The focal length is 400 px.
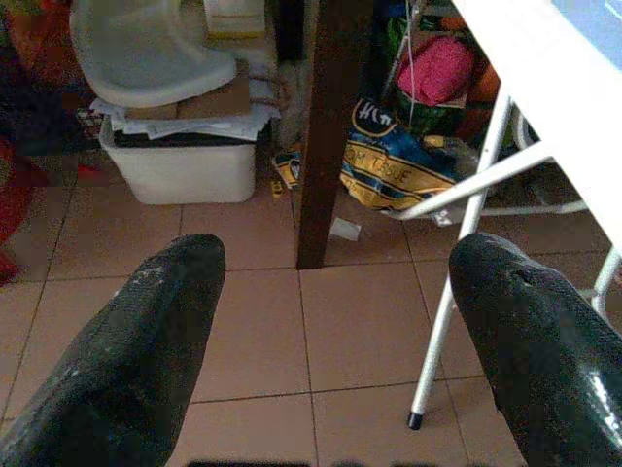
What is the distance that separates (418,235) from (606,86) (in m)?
0.766

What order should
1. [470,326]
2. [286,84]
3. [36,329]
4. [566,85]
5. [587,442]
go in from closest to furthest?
[587,442] → [470,326] → [566,85] → [36,329] → [286,84]

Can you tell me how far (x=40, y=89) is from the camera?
2.697ft

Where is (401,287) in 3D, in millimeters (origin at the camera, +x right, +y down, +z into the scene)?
(188, 113, 849)

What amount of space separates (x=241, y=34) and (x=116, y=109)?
0.333 m

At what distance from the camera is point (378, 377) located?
736 millimetres

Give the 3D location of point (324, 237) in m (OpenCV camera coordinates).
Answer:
(0.020, 0.006, 0.789)

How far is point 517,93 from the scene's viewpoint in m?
0.212

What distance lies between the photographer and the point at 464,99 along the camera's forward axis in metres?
0.895

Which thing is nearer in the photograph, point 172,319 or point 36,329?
point 172,319

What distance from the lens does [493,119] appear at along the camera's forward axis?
505 mm

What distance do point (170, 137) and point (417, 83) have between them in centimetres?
53.3

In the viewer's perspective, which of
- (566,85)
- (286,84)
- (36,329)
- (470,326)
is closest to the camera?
(470,326)

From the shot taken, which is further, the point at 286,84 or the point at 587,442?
the point at 286,84

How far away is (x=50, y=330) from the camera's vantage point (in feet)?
2.438

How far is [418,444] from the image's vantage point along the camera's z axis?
26.54 inches

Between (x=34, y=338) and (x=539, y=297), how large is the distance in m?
0.889

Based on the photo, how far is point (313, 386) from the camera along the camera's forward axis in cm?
71.9

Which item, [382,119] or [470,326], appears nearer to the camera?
[470,326]

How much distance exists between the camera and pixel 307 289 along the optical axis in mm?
826

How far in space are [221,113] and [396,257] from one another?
47.7 centimetres

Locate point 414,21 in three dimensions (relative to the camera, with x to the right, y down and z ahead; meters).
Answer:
(0.203, -0.430, 0.790)

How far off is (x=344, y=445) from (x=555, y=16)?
668 mm
